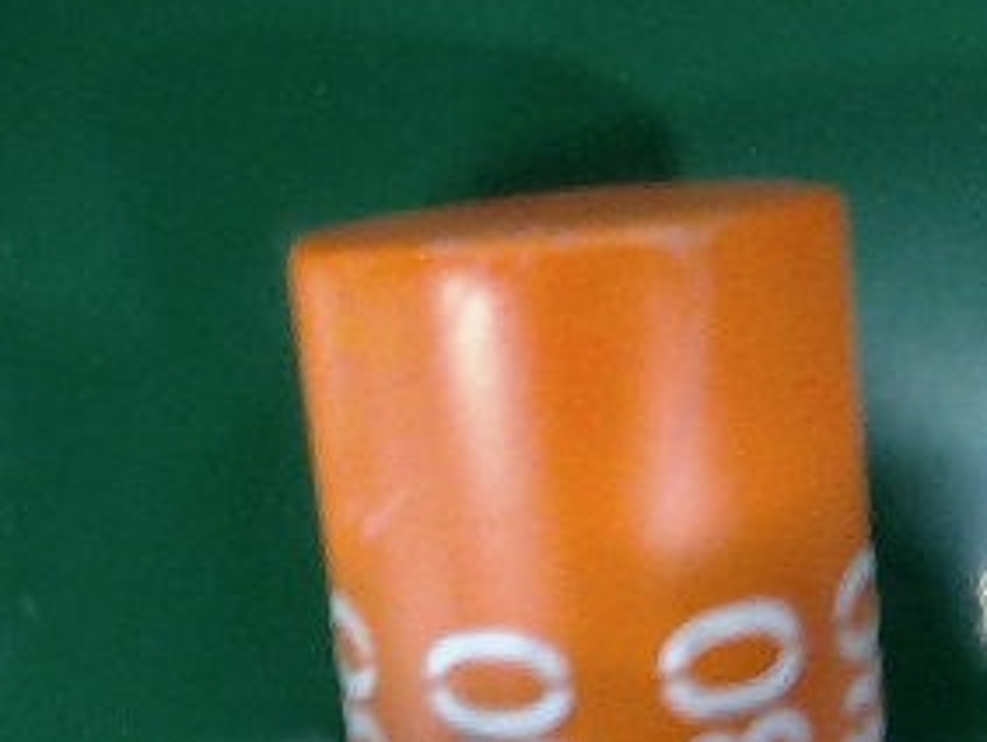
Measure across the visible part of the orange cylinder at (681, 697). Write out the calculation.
Physical size ≈ 4.4 cm
Edges: (349, 722), (879, 683)
Size in pixels = √((879 - 349)² + (722 - 683)²) = 531 px
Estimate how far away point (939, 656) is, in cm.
16.4
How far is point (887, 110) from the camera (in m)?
0.154
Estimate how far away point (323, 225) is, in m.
0.151
